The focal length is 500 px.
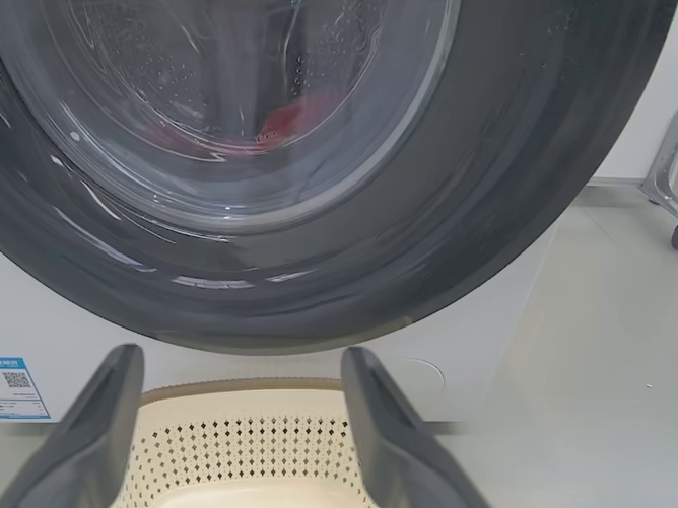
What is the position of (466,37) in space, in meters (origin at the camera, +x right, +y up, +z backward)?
(0.078, 0.135, -0.345)

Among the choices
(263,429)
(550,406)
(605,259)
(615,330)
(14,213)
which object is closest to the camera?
(14,213)

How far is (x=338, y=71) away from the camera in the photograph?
40.3 cm

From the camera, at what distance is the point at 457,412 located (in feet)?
1.951

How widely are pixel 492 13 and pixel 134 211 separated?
275 mm

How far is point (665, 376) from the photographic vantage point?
76.6cm

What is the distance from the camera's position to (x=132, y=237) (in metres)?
0.374

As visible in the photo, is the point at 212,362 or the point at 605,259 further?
the point at 605,259

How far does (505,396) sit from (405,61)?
0.485 metres

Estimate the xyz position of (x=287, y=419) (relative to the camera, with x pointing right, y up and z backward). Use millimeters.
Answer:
(-51, -169, -493)

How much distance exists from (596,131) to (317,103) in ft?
0.668

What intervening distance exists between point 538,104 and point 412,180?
3.49 inches

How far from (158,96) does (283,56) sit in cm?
10.6

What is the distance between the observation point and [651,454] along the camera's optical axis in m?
0.640

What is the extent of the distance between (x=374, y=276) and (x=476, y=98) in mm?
139

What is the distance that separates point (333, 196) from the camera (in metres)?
0.404

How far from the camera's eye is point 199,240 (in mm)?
382

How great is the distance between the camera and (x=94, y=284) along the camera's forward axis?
377 millimetres

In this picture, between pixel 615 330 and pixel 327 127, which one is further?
pixel 615 330

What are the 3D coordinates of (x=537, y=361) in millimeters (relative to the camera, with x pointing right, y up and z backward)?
(284, -158, -761)

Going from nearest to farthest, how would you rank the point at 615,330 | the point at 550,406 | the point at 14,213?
the point at 14,213
the point at 550,406
the point at 615,330

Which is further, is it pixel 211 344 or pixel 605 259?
pixel 605 259

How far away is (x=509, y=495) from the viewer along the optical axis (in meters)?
0.562
